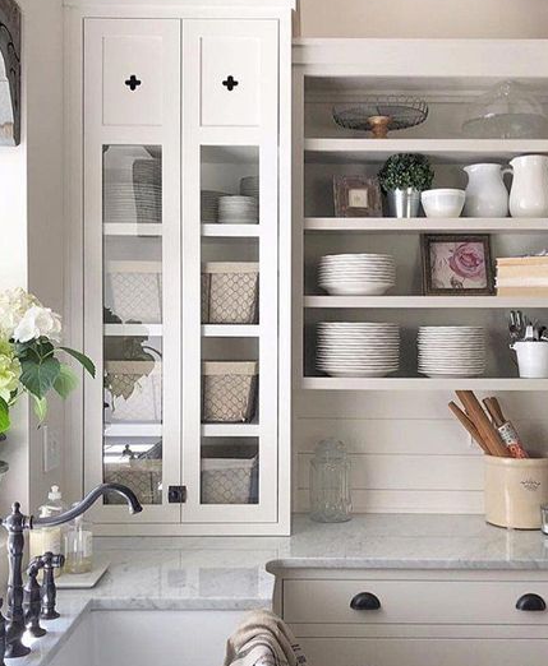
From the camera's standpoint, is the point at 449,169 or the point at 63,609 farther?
the point at 449,169

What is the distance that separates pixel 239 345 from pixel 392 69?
3.10 ft

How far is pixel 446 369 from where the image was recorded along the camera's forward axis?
2456mm

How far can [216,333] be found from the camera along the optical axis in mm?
2380

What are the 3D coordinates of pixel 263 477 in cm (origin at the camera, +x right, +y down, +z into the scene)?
(-3, 42, 238)

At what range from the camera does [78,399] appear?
2376mm

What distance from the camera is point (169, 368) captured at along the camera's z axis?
7.78 feet

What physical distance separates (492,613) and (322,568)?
1.54 feet

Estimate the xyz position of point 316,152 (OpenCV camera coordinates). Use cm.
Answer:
(13, -55, 253)

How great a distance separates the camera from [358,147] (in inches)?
97.6

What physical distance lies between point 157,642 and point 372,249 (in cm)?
141

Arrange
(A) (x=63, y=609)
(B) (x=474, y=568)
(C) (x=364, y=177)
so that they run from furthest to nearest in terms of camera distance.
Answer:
1. (C) (x=364, y=177)
2. (B) (x=474, y=568)
3. (A) (x=63, y=609)

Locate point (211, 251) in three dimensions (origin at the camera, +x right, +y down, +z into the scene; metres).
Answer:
(-0.18, -0.23, 2.39)

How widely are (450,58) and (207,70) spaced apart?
2.37 feet

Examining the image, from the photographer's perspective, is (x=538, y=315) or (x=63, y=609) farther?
(x=538, y=315)

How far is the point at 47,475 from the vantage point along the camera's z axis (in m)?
2.22

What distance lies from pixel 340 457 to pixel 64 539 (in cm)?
95

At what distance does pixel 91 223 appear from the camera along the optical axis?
2.38m

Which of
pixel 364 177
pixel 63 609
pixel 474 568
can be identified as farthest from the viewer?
pixel 364 177

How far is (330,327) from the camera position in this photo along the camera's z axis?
8.12 ft

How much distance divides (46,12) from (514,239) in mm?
1557

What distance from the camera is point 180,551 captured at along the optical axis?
2.26 metres

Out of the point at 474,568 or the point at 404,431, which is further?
the point at 404,431
